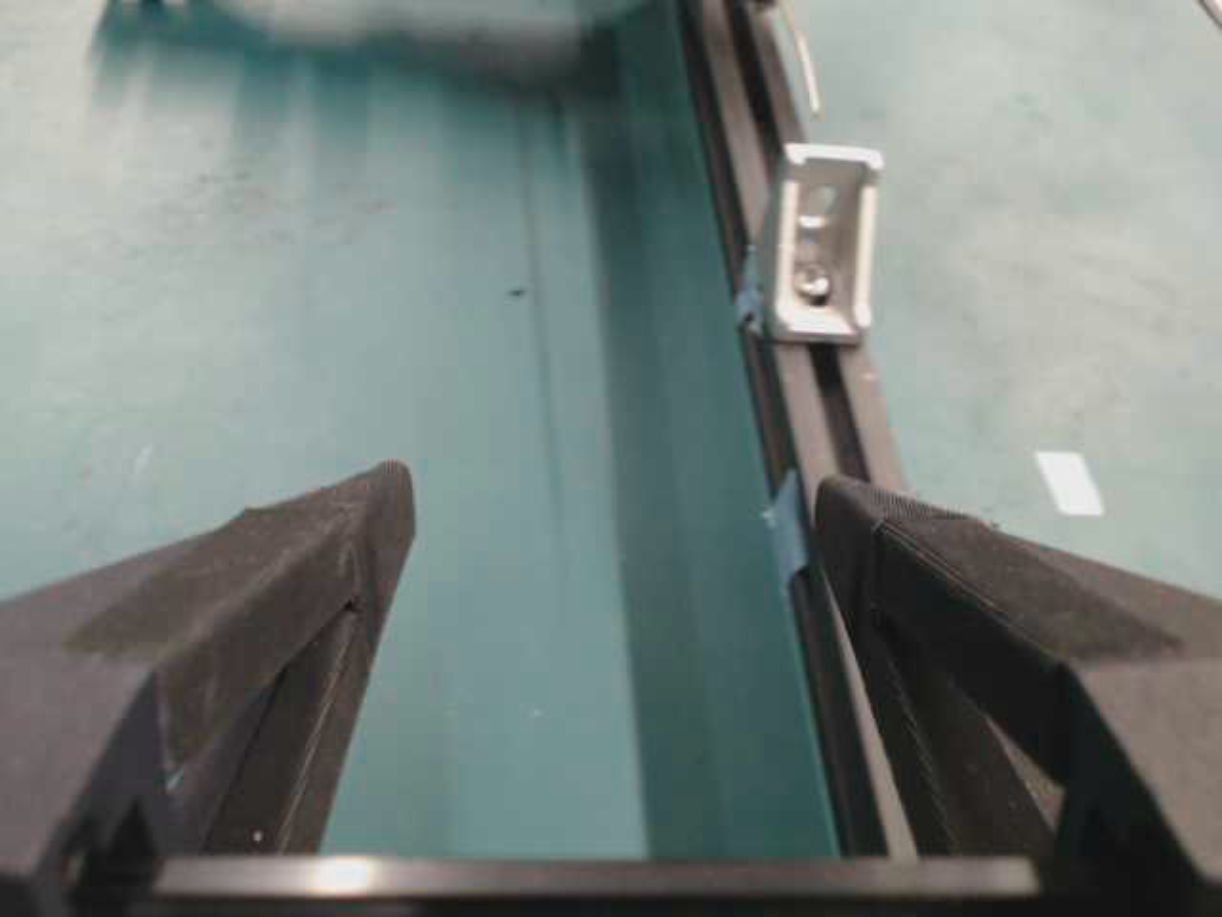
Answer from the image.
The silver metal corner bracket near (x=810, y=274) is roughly 2 centimeters across.
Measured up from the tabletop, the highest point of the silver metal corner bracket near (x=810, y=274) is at 6 centimeters.
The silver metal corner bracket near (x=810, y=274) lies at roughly 24 centimeters from the camera.
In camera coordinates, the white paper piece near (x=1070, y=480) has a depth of 28 centimeters.
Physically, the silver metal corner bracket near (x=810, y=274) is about 4 centimeters in length.
